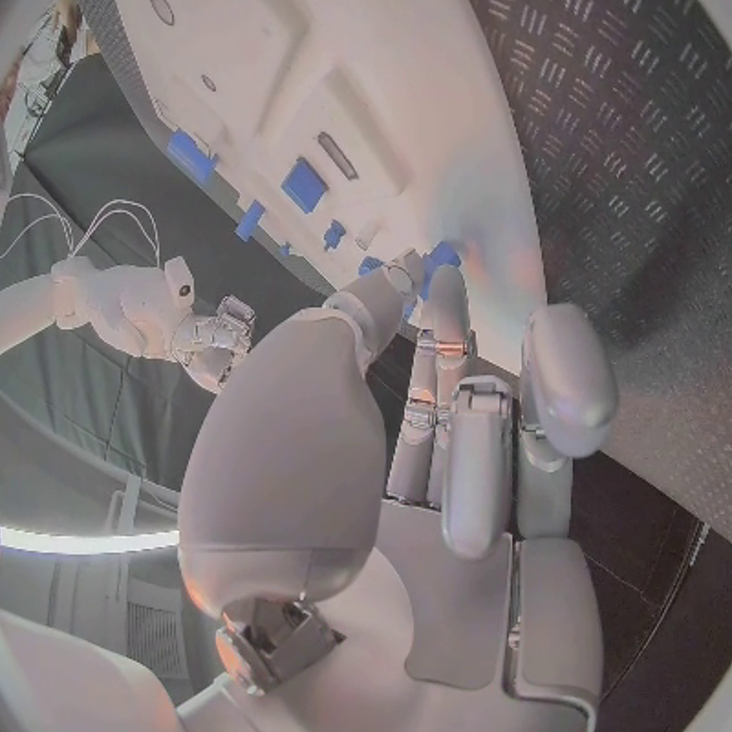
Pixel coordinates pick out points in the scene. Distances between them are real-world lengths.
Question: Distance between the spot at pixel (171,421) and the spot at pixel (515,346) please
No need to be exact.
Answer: 140 cm

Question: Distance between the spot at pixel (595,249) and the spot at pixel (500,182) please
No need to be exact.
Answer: 4 cm

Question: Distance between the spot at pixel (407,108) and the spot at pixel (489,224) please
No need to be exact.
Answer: 5 cm

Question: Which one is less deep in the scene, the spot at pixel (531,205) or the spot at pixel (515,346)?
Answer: the spot at pixel (531,205)

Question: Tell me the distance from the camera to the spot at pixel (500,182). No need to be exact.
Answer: 7 cm

